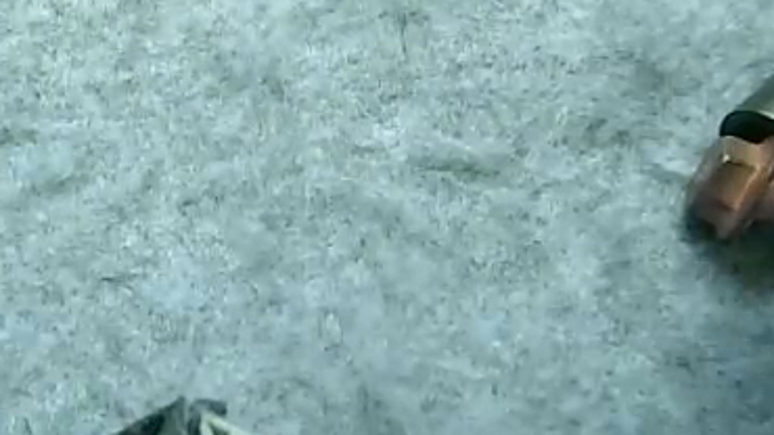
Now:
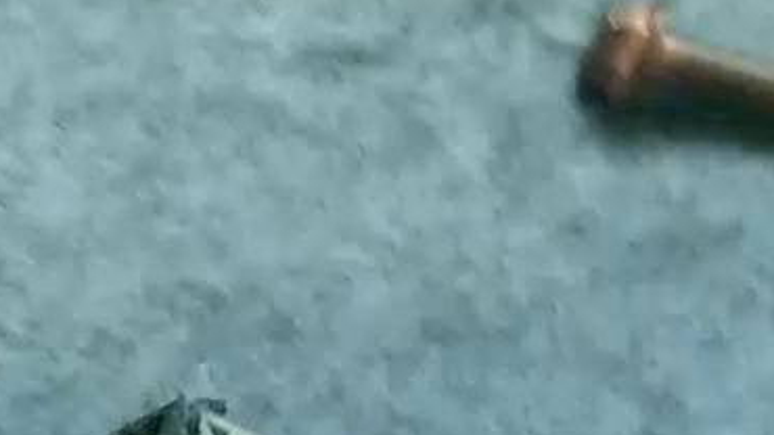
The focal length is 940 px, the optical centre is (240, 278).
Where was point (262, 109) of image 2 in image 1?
[379, 216]
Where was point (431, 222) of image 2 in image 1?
[541, 342]
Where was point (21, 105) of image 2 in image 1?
[147, 191]
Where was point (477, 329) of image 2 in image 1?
out of view
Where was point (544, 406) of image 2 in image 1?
out of view
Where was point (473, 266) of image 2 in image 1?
[581, 390]
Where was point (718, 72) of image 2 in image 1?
out of view
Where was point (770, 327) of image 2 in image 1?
out of view
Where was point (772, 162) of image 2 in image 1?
out of view
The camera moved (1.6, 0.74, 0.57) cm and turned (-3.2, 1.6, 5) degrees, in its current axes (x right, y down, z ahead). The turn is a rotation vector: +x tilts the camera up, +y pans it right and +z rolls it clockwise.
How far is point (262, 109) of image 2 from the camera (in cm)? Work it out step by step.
Match in image 1: (379, 216)
Lens distortion: small
Corrected for the turn = (379, 216) rotated by (3.2, -1.6, -5) degrees = (345, 153)
Parallax in x = 345 - 262 = 83 px
Pixels from centre = 345 - 240 = 105 px
Depth = (focal length · move right - pixels from centre · move ahead) / parallax = (940 · 1.6 - 105 · 0.57) / 83 = (1504 - 59.85) / 83 = 1444.15 / 83 = 17.4 cm
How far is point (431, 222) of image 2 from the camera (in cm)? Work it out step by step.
Match in image 1: (541, 342)
Lens distortion: small
Corrected for the turn = (541, 342) rotated by (3.2, -1.6, -5) degrees = (514, 264)
Parallax in x = 514 - 431 = 83 px
Pixels from centre = 514 - 240 = 274 px
Depth = (focal length · move right - pixels from centre · move ahead) / parallax = (940 · 1.6 - 274 · 0.57) / 83 = (1504 - 156.18) / 83 = 1347.82 / 83 = 16.2 cm
